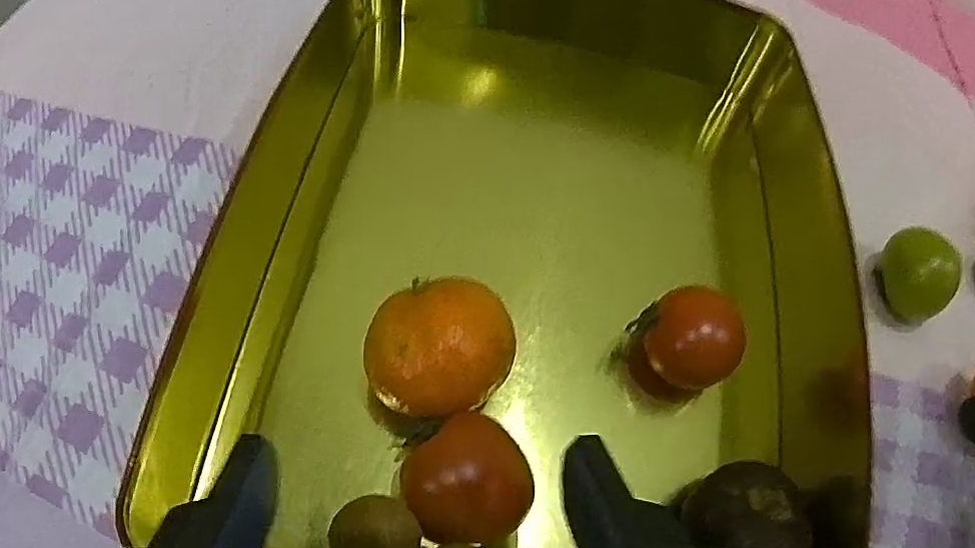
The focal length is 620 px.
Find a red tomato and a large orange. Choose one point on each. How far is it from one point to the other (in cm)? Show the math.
Red tomato: at (467, 478), depth ≈ 14.3 cm
Large orange: at (440, 348), depth ≈ 15.0 cm
Difference across the image ≈ 3.1 cm
Depth difference = 15.0 - 14.3 = 0.7 cm
Straight-line distance = sqrt(difference across the image^2 + depth difference^2) = sqrt(3.1^2 + 0.7^2) = 3.2 cm
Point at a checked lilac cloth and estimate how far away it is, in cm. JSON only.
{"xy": [25, 270], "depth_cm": 19.5}
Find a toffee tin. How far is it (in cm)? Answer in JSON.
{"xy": [746, 130], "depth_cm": 23.7}
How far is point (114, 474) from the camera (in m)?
0.164
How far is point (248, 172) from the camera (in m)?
0.160
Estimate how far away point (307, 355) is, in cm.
18.3
